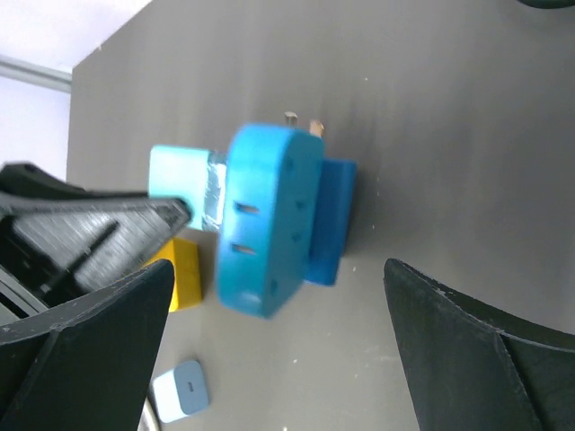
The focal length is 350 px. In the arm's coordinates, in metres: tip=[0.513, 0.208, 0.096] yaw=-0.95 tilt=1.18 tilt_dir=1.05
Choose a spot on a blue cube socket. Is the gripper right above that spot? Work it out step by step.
Blue cube socket: at (274, 161)
Going straight down, the gripper lands at: (278, 266)
Error right in the picture ≈ 0.020 m
Error up in the picture ≈ 0.038 m
Picture right, in the arm's axes = (cos(yaw), sin(yaw)) = (cos(-0.95), sin(-0.95)) = (0.582, -0.813)
Picture up, in the arm's axes = (-sin(yaw), cos(yaw)) = (0.813, 0.582)
Move = error right × picture right + error up × picture up = 0.020 × (0.582, -0.813) + 0.038 × (0.813, 0.582) = (0.043, 0.006) m
Goal = tip + move = (0.513, 0.208) + (0.043, 0.006) = (0.556, 0.214) m
Length of the move = √(0.043² + 0.006²) = 0.043 m
Lined up (within 0.02 m)? 0.043 ≥ 0.02, so no
